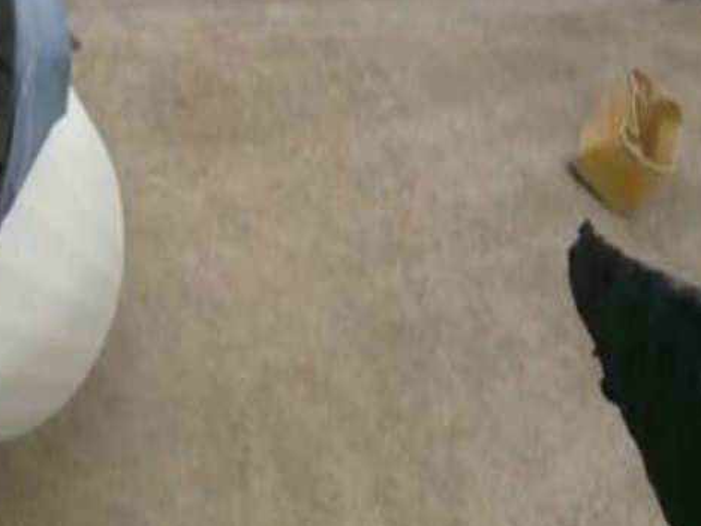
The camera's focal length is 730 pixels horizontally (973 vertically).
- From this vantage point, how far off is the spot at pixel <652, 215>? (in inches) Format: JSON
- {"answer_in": 39.7}
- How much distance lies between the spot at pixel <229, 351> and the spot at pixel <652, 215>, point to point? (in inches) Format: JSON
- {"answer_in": 24.4}
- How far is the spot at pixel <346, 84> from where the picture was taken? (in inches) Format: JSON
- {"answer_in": 36.7}
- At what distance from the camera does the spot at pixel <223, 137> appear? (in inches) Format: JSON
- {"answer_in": 31.1}
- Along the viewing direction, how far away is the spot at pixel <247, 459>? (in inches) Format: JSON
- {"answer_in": 23.0}
